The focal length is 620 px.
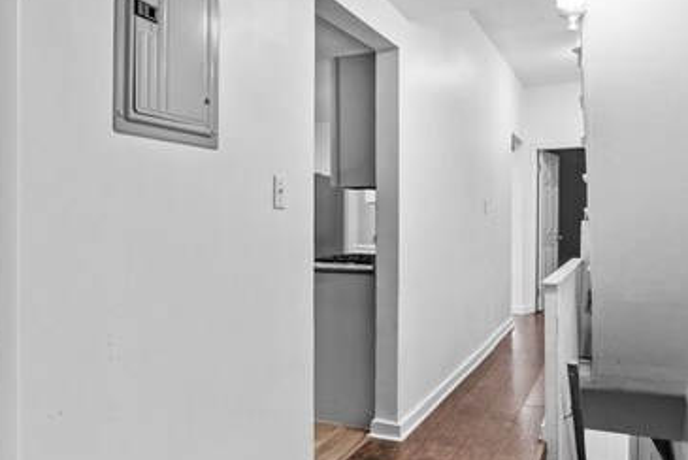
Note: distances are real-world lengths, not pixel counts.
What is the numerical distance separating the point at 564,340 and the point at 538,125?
4.29 m

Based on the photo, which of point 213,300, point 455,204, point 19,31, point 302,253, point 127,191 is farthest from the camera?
point 455,204

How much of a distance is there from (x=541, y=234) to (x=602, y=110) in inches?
168

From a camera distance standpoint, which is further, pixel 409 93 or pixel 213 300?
pixel 409 93

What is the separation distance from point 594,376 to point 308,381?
3016mm

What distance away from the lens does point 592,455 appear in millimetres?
7398

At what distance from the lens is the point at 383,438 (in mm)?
3216

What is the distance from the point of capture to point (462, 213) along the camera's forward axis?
444cm

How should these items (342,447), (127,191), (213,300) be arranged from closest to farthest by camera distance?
(127,191) → (213,300) → (342,447)

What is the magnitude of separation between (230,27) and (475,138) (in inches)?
127

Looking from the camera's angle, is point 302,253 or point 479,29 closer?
point 302,253

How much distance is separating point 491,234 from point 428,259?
6.28 ft

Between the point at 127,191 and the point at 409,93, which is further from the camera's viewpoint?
the point at 409,93

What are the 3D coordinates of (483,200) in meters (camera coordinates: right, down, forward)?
(1.13, -0.24, 5.08)

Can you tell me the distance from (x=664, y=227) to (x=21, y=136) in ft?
10.8

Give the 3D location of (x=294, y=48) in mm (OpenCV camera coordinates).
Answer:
(-178, -656, 2249)

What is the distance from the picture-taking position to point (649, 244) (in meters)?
3.56

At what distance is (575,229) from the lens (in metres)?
8.82

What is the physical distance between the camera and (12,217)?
1.22 m

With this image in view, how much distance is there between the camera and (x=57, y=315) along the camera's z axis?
1301mm

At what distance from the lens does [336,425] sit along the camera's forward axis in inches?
136

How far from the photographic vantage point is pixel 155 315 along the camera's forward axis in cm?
156

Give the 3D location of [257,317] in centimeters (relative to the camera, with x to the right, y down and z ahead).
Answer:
(-28, 29, 201)
